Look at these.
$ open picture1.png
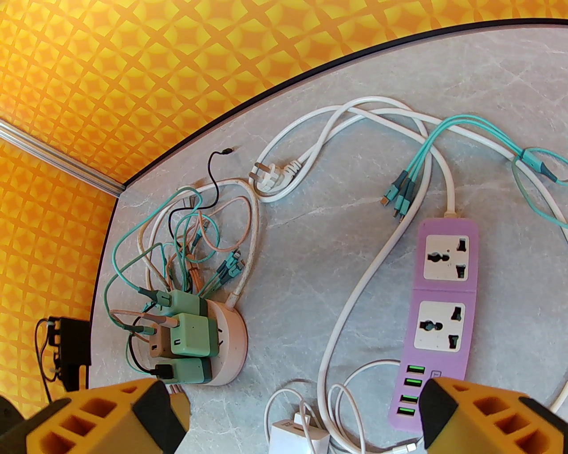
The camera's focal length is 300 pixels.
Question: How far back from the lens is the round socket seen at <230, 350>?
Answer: Around 28.6 centimeters.

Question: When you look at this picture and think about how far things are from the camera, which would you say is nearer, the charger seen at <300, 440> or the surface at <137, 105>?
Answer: The charger seen at <300, 440>.

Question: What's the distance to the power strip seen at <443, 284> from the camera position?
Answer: Around 18.3 centimeters.

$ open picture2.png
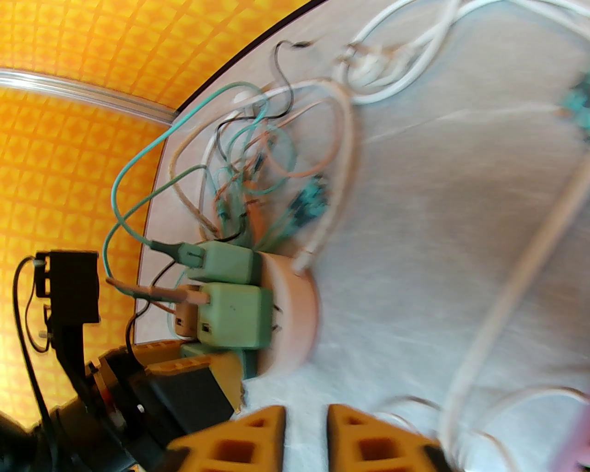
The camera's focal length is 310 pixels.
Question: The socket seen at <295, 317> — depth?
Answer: Around 20.2 centimeters.

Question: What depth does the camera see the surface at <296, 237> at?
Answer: Around 24.9 centimeters.

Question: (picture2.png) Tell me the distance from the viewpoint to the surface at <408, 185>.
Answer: Around 18.0 centimeters.

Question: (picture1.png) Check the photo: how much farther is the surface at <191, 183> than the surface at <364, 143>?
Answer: Around 19.1 centimeters.

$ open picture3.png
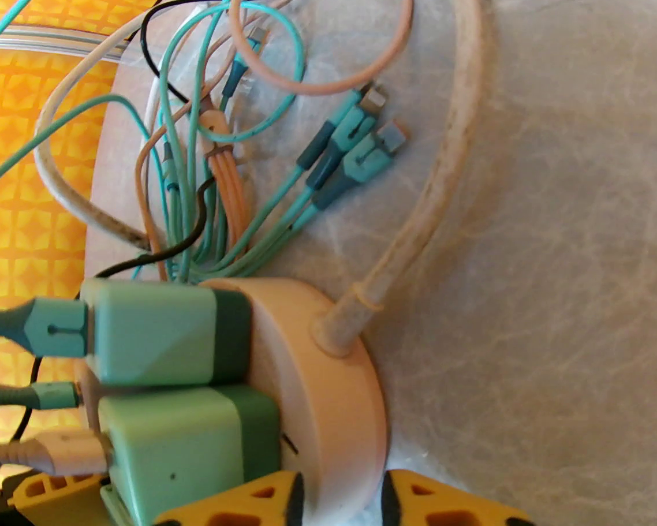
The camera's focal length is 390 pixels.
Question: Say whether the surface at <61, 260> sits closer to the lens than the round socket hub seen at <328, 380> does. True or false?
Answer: False.

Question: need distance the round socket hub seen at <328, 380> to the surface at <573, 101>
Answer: Around 9.6 centimeters.

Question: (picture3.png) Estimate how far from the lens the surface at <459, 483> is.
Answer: Around 9.0 centimeters.

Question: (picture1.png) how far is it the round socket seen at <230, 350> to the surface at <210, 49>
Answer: Around 43.9 centimeters.

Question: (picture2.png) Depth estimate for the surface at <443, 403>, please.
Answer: Around 13.9 centimeters.

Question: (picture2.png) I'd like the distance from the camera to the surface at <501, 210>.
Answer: Around 13.3 centimeters.

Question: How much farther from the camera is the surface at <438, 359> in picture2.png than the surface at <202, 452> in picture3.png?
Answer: 6.9 centimeters.

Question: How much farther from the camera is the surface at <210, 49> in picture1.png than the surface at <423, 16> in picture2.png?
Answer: 20.9 centimeters.

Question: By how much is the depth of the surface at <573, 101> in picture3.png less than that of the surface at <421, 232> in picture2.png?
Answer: 9.6 centimeters.

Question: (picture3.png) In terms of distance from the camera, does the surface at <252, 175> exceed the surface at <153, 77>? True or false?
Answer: False.

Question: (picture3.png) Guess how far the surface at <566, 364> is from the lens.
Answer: Around 7.4 centimeters.

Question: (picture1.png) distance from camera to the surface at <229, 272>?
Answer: Around 35.1 centimeters.

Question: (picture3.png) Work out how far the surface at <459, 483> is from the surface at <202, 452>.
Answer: Around 6.9 centimeters.

